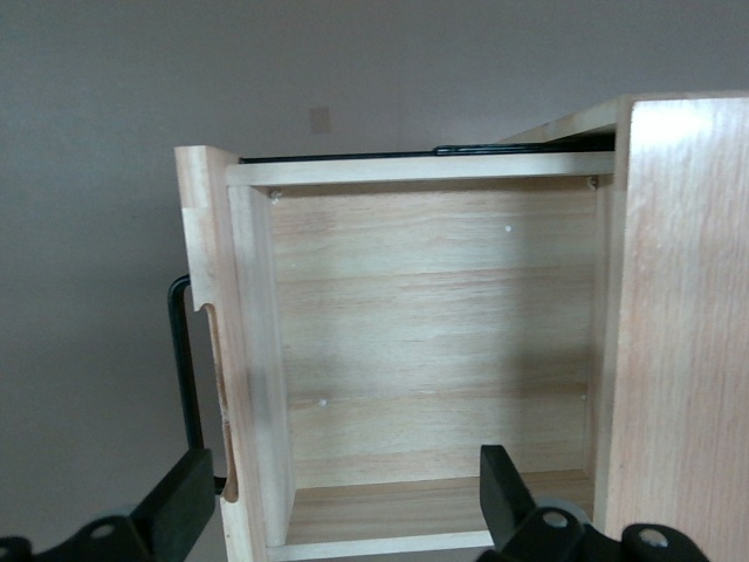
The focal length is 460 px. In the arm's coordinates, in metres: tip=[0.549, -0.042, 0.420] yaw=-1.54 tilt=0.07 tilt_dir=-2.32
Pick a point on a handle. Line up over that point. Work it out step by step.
Handle: pixel (179, 353)
Where the gripper would land: (348, 298)
Gap right in the picture ≈ -0.117 m
Gap up in the picture ≈ -0.023 m
Picture right, in the arm's axes = (cos(yaw), sin(yaw)) = (cos(-1.54), sin(-1.54)) = (0.031, -1.000)
Picture up, in the arm's axes = (-sin(yaw), cos(yaw)) = (1.000, 0.031)
Move = gap right × picture right + gap up × picture up = -0.117 × (0.031, -1.000) + (-0.023) × (1.000, 0.031) = (-0.027, 0.116) m
Target = tip + move = (0.549, -0.042) + (-0.027, 0.116) = (0.522, 0.074) m
Length of the move = √((-0.027)² + 0.116²) = 0.119 m
Lined up before the move (within 0.02 m)? 0.119 ≥ 0.02, so no
